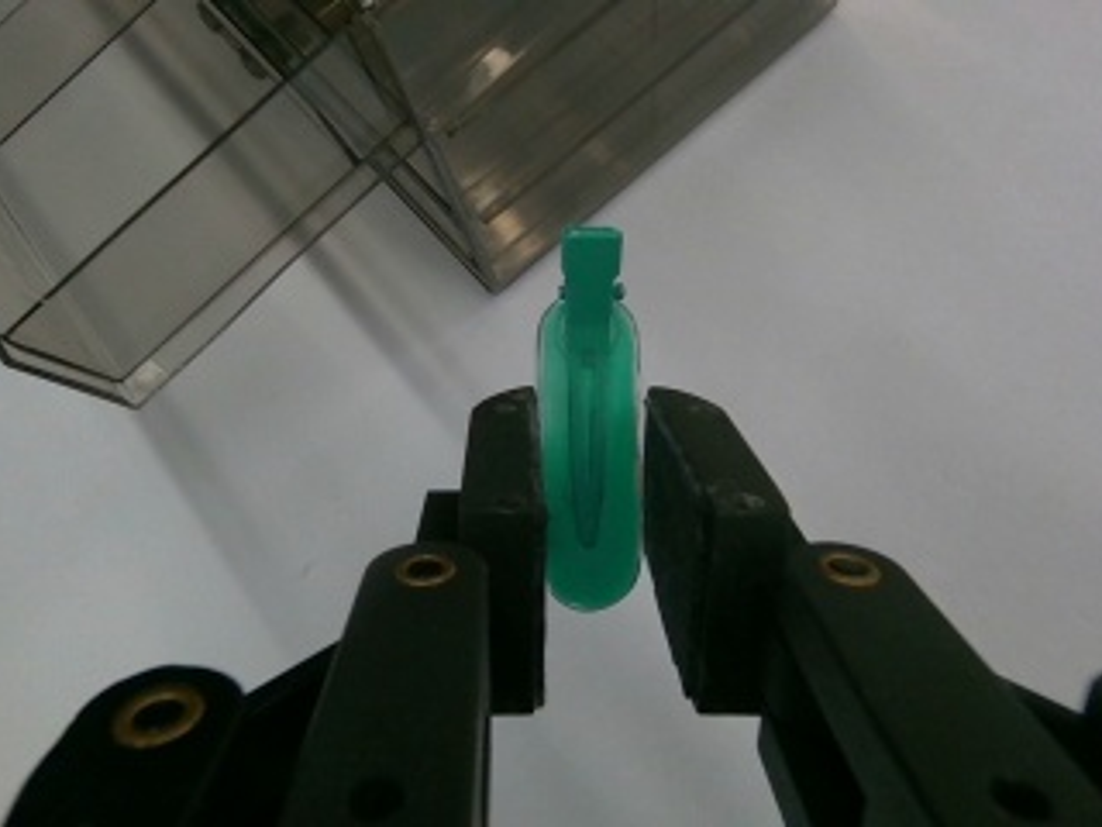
The width across the small green plastic clip seen at [587, 329] works out to 0.5 inches.
The longest visible dimension of the small green plastic clip seen at [587, 329] is 1.9 inches.
The camera is separated from the small green plastic clip seen at [587, 329] by 3.8 inches.
